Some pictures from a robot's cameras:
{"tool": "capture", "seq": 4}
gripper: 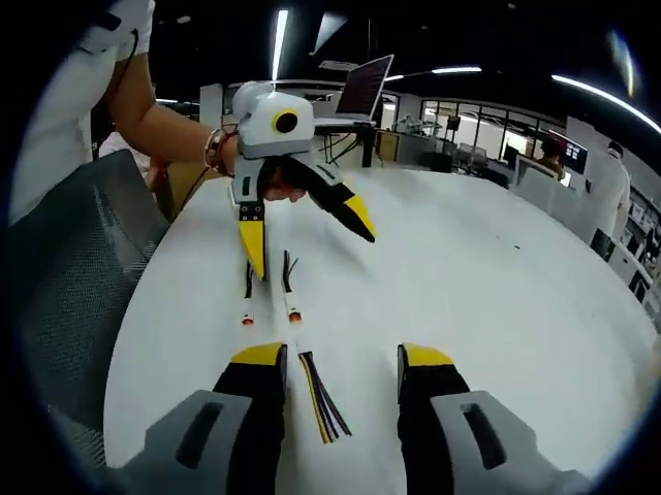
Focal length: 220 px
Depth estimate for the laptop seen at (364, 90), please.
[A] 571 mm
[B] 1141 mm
A

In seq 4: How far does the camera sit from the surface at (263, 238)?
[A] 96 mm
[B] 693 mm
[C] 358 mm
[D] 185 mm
D

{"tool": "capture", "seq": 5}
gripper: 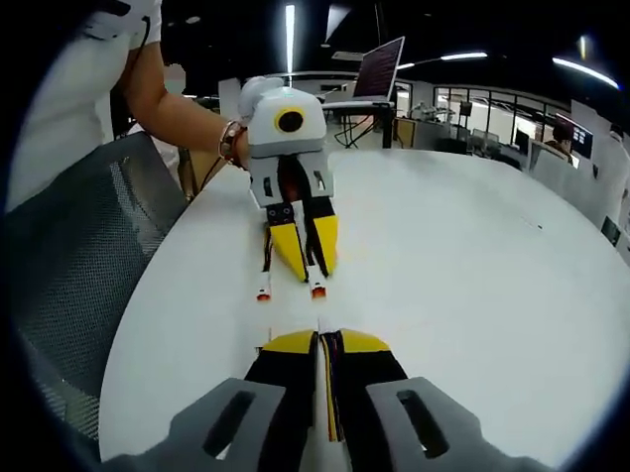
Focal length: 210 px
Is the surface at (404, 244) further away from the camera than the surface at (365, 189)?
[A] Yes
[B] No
B

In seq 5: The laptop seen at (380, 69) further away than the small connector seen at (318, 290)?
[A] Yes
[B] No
A

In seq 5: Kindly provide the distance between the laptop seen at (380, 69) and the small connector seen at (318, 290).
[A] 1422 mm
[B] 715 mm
B

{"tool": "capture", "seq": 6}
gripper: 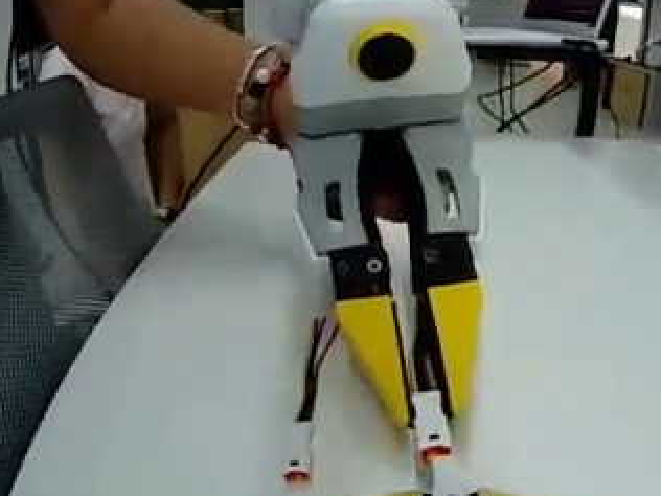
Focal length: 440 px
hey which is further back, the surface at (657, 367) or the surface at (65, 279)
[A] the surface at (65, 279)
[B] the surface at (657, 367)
A

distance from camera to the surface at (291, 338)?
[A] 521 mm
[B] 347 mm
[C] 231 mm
C

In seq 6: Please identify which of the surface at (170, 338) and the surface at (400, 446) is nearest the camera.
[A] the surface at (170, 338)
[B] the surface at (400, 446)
B

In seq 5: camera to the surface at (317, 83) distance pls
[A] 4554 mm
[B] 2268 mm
A

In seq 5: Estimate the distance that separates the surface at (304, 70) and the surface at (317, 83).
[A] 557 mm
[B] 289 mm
A

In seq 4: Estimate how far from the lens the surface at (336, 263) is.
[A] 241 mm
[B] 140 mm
A

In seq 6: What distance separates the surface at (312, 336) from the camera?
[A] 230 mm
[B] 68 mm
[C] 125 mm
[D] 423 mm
A

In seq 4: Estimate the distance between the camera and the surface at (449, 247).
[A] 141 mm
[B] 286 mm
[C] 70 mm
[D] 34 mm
B

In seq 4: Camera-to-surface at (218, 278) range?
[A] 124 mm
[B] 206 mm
B

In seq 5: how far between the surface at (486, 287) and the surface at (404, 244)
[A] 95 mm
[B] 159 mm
A

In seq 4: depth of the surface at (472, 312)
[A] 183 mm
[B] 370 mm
A

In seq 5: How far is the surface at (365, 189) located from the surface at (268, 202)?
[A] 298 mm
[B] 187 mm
B

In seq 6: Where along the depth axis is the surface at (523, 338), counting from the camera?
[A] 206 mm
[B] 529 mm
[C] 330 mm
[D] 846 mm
A

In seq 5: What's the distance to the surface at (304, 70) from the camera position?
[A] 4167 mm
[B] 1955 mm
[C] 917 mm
A

